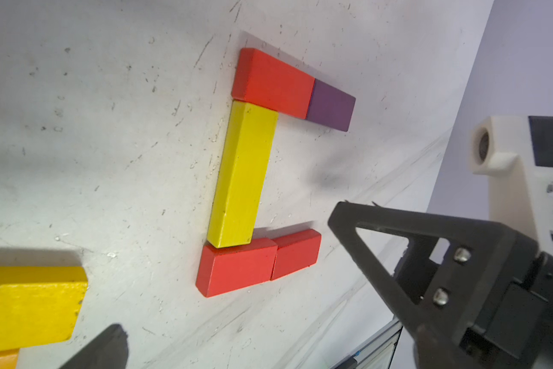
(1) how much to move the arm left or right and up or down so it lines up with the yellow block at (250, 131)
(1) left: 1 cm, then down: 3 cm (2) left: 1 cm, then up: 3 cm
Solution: (2)
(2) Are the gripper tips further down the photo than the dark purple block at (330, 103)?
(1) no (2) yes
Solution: (2)
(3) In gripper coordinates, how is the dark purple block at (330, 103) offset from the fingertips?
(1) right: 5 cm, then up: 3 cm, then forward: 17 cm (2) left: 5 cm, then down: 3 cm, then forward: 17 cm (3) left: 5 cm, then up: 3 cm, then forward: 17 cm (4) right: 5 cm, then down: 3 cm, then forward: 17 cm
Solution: (1)
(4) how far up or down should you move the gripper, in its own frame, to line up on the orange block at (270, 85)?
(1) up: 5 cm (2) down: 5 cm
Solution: (1)
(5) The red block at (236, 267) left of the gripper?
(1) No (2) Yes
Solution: (2)
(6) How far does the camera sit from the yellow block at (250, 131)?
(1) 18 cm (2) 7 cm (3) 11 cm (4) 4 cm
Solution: (1)
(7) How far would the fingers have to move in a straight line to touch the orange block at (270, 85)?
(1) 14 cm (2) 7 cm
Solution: (1)
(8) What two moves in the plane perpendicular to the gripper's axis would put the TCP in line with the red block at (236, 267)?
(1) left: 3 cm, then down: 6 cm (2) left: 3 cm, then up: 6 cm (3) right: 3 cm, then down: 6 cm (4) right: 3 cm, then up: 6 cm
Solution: (1)
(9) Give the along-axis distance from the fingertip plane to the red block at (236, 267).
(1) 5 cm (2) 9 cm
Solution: (2)
